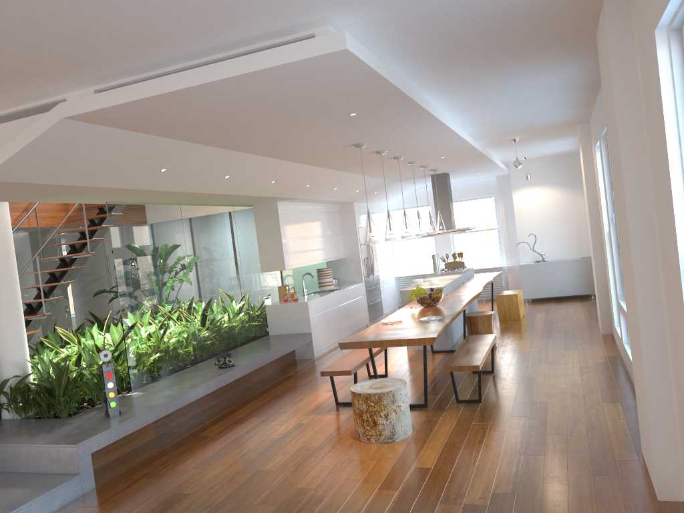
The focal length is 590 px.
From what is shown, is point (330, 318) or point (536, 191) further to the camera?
point (536, 191)

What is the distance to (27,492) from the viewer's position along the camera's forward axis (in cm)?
407

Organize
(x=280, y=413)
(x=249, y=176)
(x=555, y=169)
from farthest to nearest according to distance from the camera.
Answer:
1. (x=555, y=169)
2. (x=249, y=176)
3. (x=280, y=413)

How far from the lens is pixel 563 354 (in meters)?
6.80

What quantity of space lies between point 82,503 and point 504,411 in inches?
131

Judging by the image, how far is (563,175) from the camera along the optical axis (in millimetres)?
11301

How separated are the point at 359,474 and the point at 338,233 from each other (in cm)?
679

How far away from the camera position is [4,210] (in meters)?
5.49

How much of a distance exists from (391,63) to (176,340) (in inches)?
163

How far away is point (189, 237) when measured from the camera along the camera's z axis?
703 centimetres

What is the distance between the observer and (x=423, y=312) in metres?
6.53

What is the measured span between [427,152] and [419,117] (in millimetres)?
2280

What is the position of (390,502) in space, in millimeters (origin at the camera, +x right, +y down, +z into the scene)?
(292, 1487, 3577)

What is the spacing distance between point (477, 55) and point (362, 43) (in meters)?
0.95

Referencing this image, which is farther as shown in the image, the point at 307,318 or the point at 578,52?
the point at 307,318

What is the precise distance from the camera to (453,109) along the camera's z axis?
5.58 m

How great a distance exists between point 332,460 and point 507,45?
3124mm

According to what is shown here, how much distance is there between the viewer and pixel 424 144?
640 cm

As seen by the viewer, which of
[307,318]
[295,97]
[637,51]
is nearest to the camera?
[637,51]

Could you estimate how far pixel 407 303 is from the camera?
8.07 m

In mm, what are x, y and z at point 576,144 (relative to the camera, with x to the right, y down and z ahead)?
(3881, -1850, 9793)

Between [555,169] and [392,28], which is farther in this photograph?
[555,169]

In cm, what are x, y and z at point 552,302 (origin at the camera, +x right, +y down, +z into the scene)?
(385, 85, 1086)
